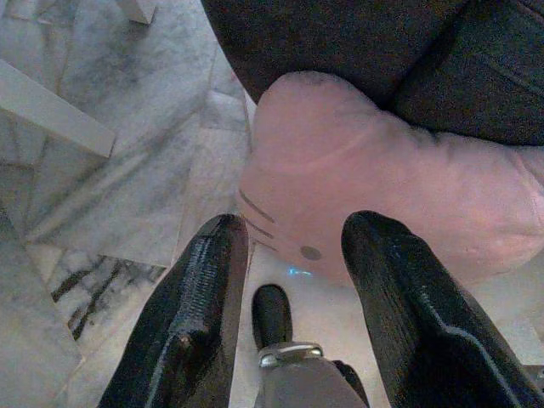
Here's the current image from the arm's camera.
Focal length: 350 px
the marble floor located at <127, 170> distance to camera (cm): 68.7
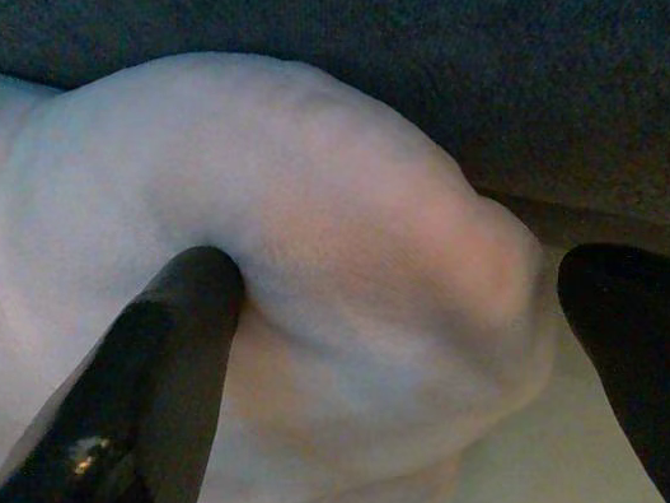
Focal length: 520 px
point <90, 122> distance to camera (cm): 10.5
